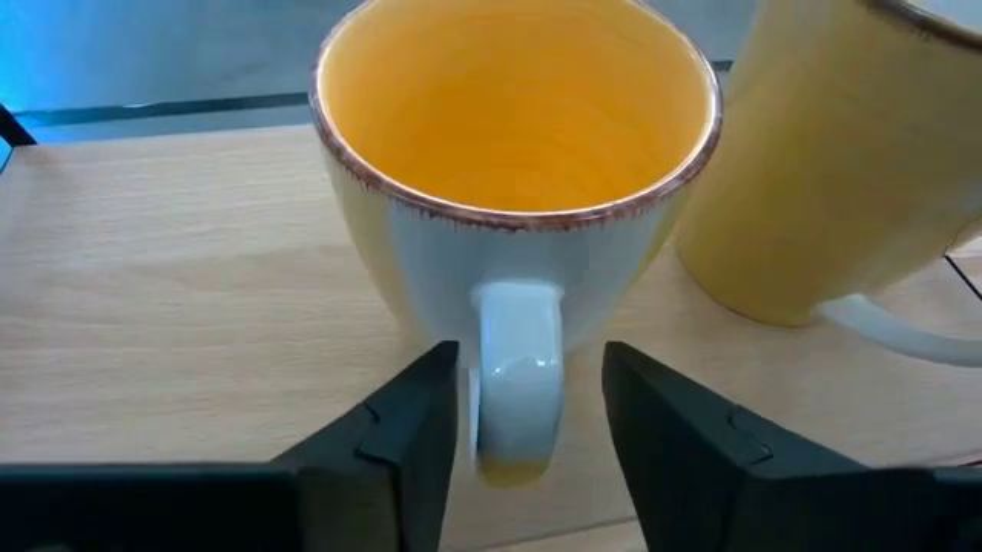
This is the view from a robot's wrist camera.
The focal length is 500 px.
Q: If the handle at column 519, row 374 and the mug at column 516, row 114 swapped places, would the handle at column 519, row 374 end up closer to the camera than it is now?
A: no
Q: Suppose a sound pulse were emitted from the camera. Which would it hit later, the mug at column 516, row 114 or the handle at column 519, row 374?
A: the mug
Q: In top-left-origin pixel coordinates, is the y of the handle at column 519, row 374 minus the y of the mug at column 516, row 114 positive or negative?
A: positive
